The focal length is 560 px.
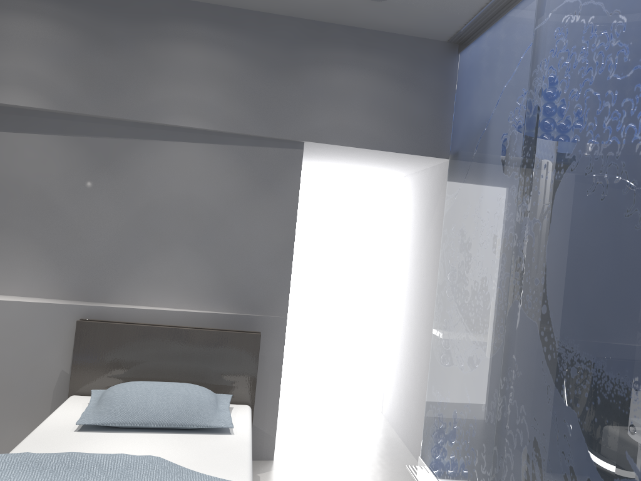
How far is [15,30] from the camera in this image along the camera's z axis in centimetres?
316

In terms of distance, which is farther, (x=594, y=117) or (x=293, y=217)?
(x=293, y=217)

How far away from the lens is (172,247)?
337cm

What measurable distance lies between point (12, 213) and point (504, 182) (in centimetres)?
277

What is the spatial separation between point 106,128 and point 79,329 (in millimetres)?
1190

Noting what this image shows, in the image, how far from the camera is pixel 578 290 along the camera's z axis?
79.6 inches

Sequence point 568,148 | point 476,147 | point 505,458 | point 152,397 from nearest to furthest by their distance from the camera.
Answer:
point 568,148
point 505,458
point 152,397
point 476,147

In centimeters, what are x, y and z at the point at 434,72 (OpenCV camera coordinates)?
(73, -108, 356)

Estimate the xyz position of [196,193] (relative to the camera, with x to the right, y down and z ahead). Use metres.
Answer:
(-0.76, -0.29, 3.39)

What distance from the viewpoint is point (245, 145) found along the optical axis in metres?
3.42

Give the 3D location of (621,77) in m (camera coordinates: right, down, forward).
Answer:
(1.03, -0.55, 1.89)

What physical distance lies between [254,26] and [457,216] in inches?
66.3

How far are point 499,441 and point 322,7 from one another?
8.22 feet

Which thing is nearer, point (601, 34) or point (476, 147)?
point (601, 34)

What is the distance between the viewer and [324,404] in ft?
15.6

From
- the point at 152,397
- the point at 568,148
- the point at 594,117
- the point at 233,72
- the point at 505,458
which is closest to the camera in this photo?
the point at 594,117

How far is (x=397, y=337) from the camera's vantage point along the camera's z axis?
14.5 feet

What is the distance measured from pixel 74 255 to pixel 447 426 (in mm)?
2402

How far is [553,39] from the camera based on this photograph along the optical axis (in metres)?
2.37

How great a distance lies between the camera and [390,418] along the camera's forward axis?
173 inches

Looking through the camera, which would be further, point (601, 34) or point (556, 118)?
point (556, 118)

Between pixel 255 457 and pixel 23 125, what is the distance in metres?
2.43

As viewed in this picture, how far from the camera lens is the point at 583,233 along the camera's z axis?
2020 mm
